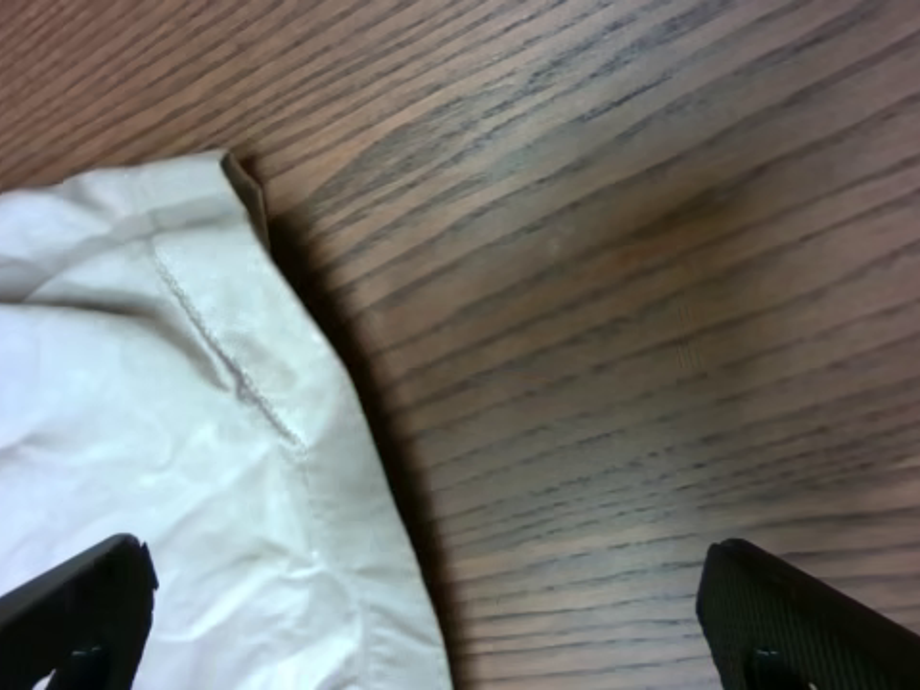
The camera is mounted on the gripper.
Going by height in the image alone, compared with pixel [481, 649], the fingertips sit higher.
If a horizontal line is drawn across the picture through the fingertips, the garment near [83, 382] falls above it.
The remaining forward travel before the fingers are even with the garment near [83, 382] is 100mm.
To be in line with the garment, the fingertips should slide 109mm left.
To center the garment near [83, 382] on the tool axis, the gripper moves 109mm left and 22mm down.
